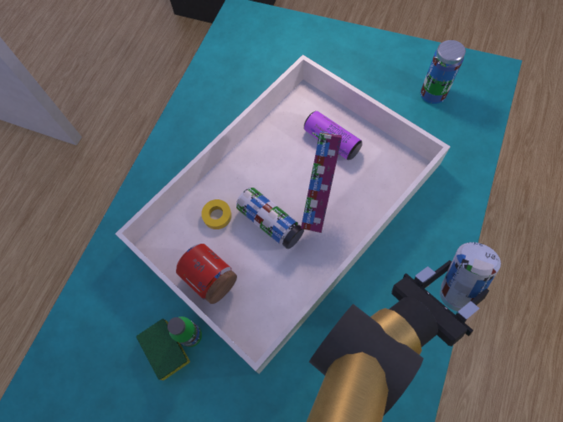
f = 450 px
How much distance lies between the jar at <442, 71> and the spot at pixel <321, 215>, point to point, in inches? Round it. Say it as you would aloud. Sixteen inches
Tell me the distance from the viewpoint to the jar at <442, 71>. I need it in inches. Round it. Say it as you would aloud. Thirty-nine inches
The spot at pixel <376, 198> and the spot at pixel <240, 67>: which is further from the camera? The spot at pixel <240, 67>
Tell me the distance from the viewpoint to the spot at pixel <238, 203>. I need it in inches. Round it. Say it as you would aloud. Thirty-eight inches
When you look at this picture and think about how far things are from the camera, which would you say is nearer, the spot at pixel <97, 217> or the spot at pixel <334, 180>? The spot at pixel <334, 180>
